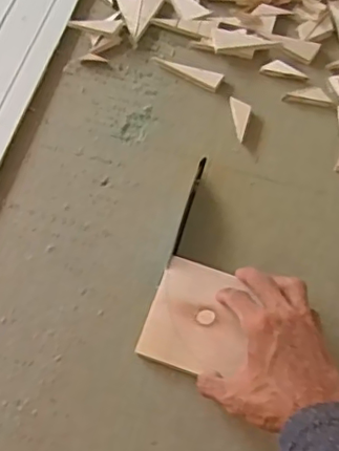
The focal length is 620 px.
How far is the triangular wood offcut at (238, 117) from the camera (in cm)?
68.7
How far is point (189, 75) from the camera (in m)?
0.70
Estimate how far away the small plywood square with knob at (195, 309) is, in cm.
57.4
